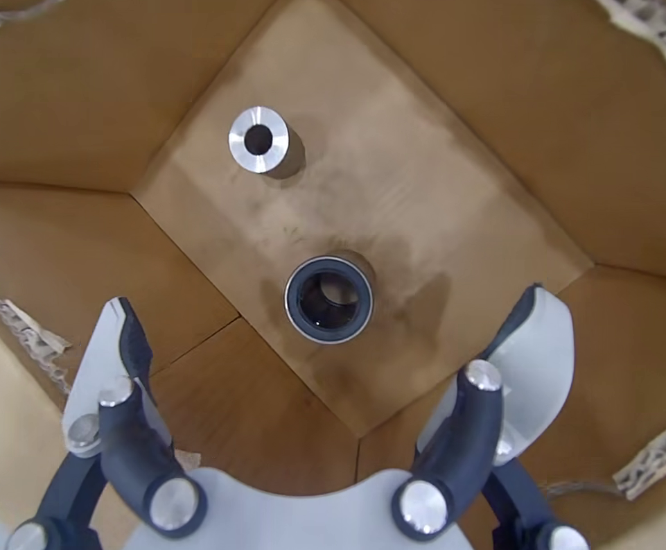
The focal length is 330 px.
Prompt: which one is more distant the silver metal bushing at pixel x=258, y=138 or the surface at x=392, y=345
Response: the surface at x=392, y=345

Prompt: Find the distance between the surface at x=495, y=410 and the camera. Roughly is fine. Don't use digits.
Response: three inches

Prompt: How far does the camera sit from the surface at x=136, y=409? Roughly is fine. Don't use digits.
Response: three inches

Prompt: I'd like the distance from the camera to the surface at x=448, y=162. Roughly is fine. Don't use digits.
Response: nine inches

